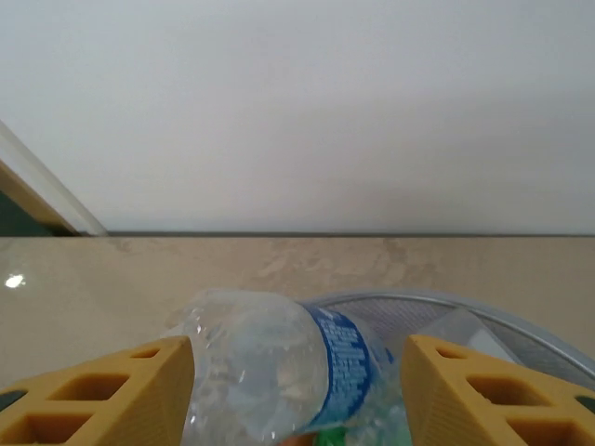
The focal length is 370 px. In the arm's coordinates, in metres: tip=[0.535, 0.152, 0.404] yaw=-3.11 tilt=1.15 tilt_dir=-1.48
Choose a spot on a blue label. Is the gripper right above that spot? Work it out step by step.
Blue label: pixel (345, 366)
Spot straight below the gripper: (318, 403)
Gap right in the picture ~ 0.011 m
Gap up in the picture ~ 0.017 m
Picture right, in the arm's axes = (cos(yaw), sin(yaw)) = (cos(-3.11), sin(-3.11)) = (-1.000, -0.032)
Picture up, in the arm's axes = (-sin(yaw), cos(yaw)) = (0.032, -1.000)
Move = gap right * picture right + gap up * picture up = 0.011 * (-1.000, -0.032) + 0.017 * (0.032, -1.000) = (-0.010, -0.017) m
Goal = tip + move = (0.535, 0.152) + (-0.010, -0.017) = (0.525, 0.135) m
Length of the move = sqrt((-0.010)**2 + (-0.017)**2) = 0.01972 m
Lined up (within 0.02 m)? 0.01972 < 0.02, so yes
